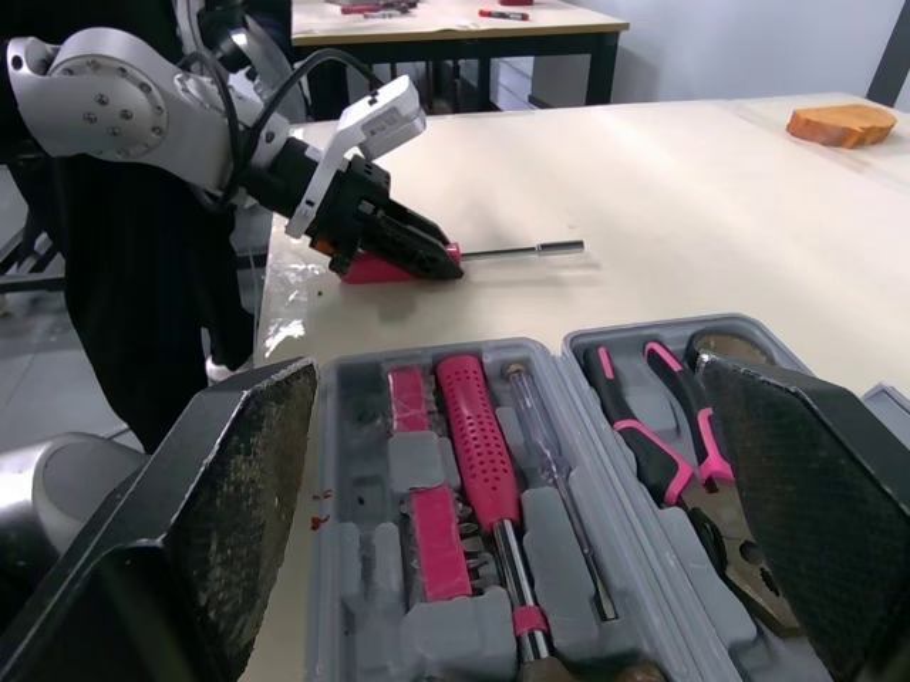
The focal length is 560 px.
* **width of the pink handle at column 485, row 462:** 2.1 cm.
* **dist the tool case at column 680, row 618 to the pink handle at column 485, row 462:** 9.1 cm.
